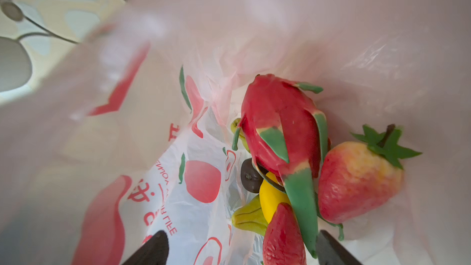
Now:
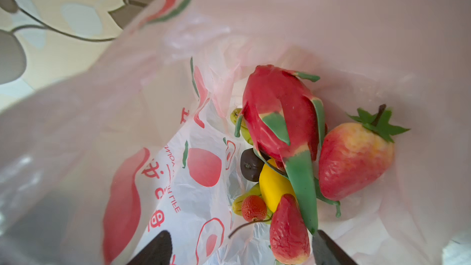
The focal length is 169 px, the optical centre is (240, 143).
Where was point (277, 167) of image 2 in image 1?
[277, 182]
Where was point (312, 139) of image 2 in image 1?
[313, 155]
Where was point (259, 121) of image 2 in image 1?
[257, 135]
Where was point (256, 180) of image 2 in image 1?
[257, 192]
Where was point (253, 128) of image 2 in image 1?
[251, 141]
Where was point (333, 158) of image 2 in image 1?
[334, 181]
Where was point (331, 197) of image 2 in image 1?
[331, 220]
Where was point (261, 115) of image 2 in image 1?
[258, 129]
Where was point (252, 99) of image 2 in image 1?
[250, 112]
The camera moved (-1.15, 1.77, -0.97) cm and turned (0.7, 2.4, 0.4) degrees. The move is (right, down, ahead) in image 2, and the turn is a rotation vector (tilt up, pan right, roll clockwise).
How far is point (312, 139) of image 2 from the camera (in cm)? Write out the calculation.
Match in image 1: (313, 155)
Lens distortion: small
Corrected for the turn = (313, 155) rotated by (-0.7, -2.4, -0.4) degrees = (305, 156)
Parallax in y = 156 - 139 = 17 px
Pixels from centre = 156 - 143 = 13 px
Depth = (focal length · move down - pixels from centre · move ahead) / parallax = (169 · 1.77 - 13 · (-0.97)) / 17 = (299.13 - (-12.61)) / 17 = 311.74 / 17 = 18.3 cm
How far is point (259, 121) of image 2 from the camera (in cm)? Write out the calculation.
Match in image 1: (257, 135)
Lens distortion: small
Corrected for the turn = (257, 135) rotated by (-0.7, -2.4, -0.4) degrees = (250, 137)
Parallax in y = 137 - 121 = 16 px
Pixels from centre = 137 - 143 = -6 px
Depth = (focal length · move down - pixels from centre · move ahead) / parallax = (169 · 1.77 - (-6) · (-0.97)) / 16 = (299.13 - 5.82) / 16 = 293.31 / 16 = 18.3 cm
